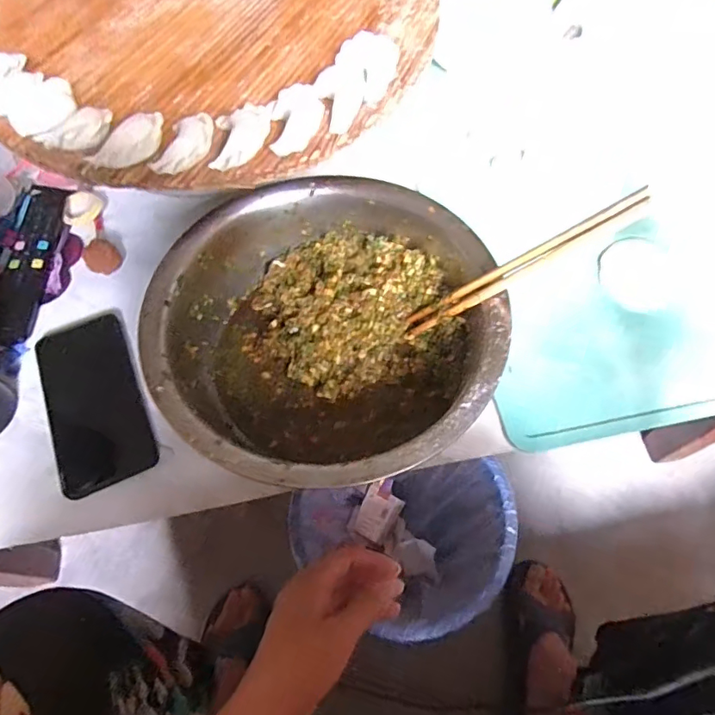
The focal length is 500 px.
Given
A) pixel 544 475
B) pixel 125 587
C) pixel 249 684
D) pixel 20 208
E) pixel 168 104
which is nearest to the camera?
pixel 249 684

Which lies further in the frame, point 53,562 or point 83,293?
point 53,562

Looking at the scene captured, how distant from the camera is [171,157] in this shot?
37.3cm

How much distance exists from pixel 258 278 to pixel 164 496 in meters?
0.211

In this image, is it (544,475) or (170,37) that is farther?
(544,475)

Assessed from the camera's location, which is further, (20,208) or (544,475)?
(544,475)

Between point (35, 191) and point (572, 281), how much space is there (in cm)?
58.4

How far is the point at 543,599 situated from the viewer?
812mm

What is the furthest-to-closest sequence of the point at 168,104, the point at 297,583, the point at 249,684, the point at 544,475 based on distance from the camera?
the point at 544,475, the point at 168,104, the point at 297,583, the point at 249,684

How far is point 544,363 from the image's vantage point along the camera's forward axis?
0.451 m

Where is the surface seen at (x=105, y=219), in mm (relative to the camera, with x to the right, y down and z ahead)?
(-277, -152, 549)

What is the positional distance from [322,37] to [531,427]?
39.8 centimetres

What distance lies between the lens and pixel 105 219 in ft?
1.801

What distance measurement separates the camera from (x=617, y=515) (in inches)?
35.11

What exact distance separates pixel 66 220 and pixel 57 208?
0.073ft

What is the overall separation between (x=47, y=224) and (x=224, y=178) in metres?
0.268

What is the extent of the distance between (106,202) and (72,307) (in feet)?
0.455

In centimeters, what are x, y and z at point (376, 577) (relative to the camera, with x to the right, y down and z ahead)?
(1.5, 16.6, 37.6)

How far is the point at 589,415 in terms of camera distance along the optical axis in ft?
1.426

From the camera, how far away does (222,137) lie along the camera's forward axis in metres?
0.383

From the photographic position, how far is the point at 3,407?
1.460 ft

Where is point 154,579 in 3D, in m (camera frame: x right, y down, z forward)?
(-0.352, 0.385, 0.867)

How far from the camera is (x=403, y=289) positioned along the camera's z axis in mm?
451
